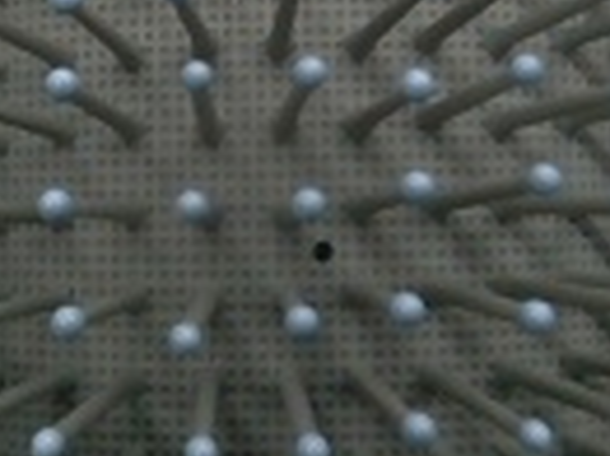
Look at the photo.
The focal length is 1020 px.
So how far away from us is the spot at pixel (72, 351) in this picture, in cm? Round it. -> I'd estimate 8 centimeters.
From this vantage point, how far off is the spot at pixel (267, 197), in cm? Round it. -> Somewhere near 8 centimeters.
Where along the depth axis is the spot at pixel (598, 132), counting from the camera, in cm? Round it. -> I'd say 9 centimeters.
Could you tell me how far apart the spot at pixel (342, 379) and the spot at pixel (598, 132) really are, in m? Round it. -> Approximately 0.03 meters.
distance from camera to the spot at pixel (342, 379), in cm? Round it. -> Close to 8 centimeters.
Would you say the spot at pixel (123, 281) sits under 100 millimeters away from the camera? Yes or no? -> Yes
